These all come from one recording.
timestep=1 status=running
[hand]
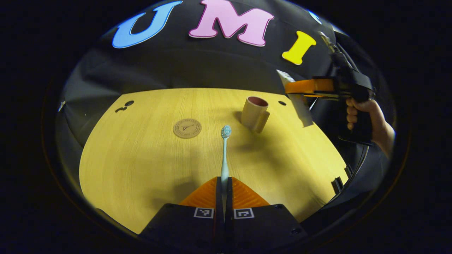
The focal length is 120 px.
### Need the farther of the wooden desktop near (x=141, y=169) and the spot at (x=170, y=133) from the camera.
the spot at (x=170, y=133)

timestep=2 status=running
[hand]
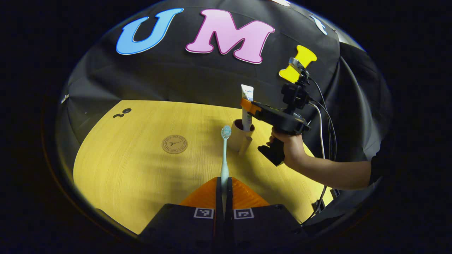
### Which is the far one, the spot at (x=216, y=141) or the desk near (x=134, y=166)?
the spot at (x=216, y=141)

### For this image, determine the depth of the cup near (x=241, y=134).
roughly 13.3 inches

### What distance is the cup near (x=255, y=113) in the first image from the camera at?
roughly 13.0 inches

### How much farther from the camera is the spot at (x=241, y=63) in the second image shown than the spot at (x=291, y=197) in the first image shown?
9.4 inches

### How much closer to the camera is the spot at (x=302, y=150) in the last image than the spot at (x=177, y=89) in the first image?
11.9 inches

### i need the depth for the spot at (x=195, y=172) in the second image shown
roughly 10.7 inches

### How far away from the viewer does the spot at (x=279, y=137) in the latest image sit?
roughly 9.2 inches

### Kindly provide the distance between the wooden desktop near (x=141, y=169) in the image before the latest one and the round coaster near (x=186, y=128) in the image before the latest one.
roughly 7.4 inches

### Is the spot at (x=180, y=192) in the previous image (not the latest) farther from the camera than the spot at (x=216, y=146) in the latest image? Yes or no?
no

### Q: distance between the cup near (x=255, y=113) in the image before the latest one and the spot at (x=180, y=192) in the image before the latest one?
roughly 12.1 inches

